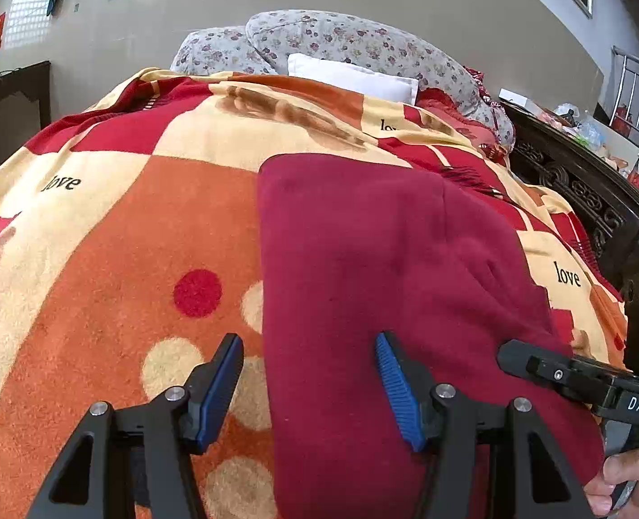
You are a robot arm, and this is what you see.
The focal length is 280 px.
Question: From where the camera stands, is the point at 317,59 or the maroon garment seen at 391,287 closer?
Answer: the maroon garment seen at 391,287

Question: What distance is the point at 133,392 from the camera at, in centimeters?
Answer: 9 cm

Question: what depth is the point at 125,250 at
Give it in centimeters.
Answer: 14 cm

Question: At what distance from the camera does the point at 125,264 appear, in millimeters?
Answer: 132 mm

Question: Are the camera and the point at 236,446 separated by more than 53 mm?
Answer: yes

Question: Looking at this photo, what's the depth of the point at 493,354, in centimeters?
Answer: 12 cm

